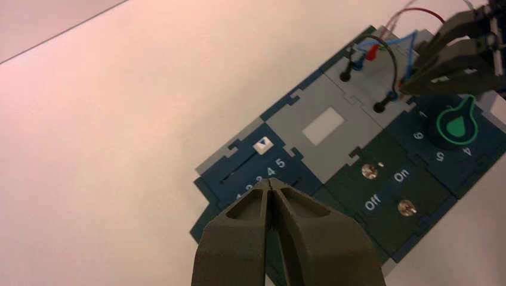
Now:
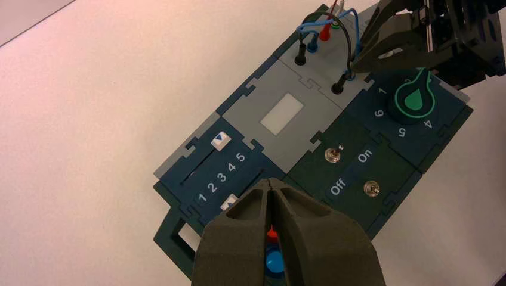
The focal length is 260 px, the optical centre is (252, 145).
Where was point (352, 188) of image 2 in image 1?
[387, 205]
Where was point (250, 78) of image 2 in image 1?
[295, 88]
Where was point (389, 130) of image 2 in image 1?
[427, 153]
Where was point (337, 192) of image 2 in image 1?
[371, 207]
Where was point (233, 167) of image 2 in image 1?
[272, 172]
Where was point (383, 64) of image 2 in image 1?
[434, 88]
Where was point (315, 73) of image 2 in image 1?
[359, 91]
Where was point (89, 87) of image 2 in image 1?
[134, 81]
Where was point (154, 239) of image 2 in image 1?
[190, 232]
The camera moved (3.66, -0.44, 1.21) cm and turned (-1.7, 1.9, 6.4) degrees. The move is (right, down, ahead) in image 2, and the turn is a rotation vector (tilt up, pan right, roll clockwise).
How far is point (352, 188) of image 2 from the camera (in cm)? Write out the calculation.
In image 1: (387, 205)
Lens distortion: small
Corrected for the turn = (387, 205) rotated by (1.7, -1.9, -6.4) degrees = (381, 181)
Disparity in x = 381 − 352 = 29 px
Pixels from centre = 381 − 252 = 129 px
Depth = (focal length × move right − pixels from centre × move ahead) ÷ disparity = (260 × 3.66 − 129 × 1.21) ÷ 29 = (951.6 − 156.09) ÷ 29 = 795.51 ÷ 29 = 27.4 cm
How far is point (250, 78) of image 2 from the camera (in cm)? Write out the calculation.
In image 1: (295, 88)
Lens distortion: small
Corrected for the turn = (295, 88) rotated by (1.7, -1.9, -6.4) degrees = (279, 76)
Disparity in x = 279 − 250 = 29 px
Pixels from centre = 279 − 252 = 27 px
Depth = (focal length × move right − pixels from centre × move ahead) ÷ disparity = (260 × 3.66 − 27 × 1.21) ÷ 29 = (951.6 − 32.67) ÷ 29 = 918.93 ÷ 29 = 31.7 cm
